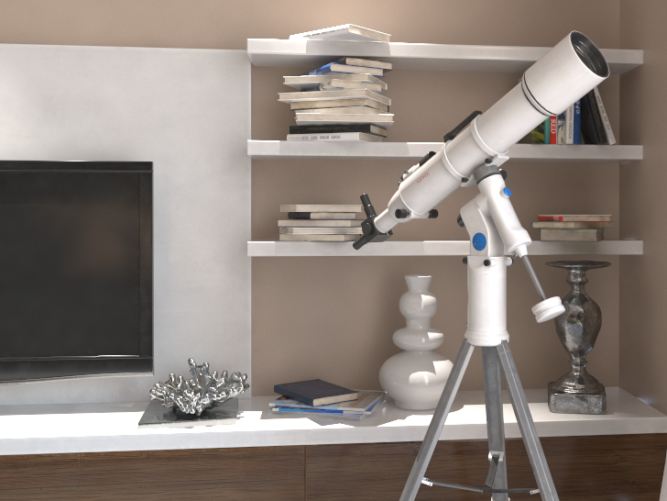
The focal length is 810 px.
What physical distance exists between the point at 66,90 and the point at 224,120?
0.52 metres

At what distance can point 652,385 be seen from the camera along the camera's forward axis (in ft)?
8.51

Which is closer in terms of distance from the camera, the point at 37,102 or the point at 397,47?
the point at 397,47

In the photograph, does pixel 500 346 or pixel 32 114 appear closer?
pixel 500 346

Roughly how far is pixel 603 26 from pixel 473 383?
1.40 meters

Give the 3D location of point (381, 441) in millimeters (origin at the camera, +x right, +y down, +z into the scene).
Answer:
(147, 577, 2460)

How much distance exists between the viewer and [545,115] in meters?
1.66

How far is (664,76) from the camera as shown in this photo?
2.46 m

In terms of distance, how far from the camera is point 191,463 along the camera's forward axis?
2.46 meters

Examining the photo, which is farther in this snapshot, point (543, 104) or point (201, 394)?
point (201, 394)

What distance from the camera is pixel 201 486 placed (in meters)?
2.46

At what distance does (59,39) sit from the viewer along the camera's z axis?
9.34 ft

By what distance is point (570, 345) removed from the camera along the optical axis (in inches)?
102

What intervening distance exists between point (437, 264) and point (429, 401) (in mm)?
519

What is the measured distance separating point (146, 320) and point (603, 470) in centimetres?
153

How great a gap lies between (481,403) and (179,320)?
1.07 m

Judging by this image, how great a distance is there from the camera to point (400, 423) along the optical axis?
2.48 meters

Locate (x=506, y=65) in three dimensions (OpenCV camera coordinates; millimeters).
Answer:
(597, -640, 2726)

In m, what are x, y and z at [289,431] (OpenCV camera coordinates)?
(-0.13, 0.54, 2.46)

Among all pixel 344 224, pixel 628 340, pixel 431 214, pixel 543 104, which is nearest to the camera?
pixel 543 104

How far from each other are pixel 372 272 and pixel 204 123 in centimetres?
78

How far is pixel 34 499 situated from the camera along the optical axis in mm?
2462

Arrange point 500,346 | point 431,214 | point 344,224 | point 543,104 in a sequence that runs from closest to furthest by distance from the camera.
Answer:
point 543,104, point 500,346, point 431,214, point 344,224
